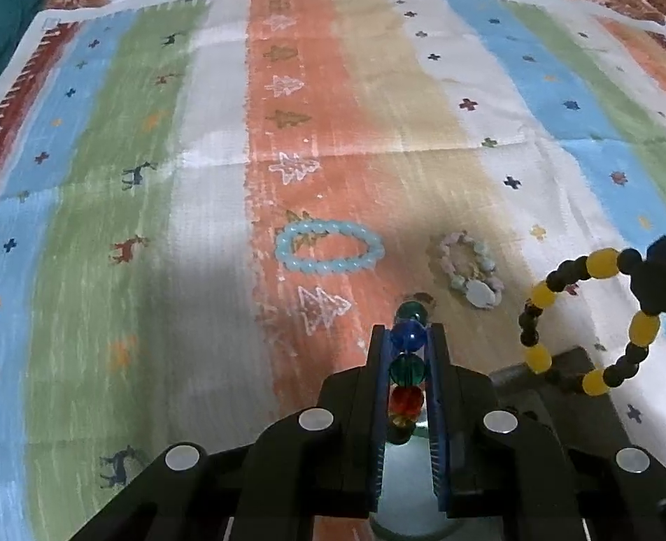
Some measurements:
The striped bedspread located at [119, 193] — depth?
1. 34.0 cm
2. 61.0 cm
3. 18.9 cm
1. 34.0 cm
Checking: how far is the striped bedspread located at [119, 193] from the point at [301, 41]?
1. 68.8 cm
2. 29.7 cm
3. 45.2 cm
2. 29.7 cm
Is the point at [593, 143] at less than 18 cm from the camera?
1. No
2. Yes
1. No
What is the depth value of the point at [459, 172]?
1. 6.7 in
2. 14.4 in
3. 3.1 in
2. 14.4 in
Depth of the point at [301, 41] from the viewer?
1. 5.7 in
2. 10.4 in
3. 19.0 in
3. 19.0 in
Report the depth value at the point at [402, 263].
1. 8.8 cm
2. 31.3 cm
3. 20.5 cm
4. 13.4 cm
2. 31.3 cm
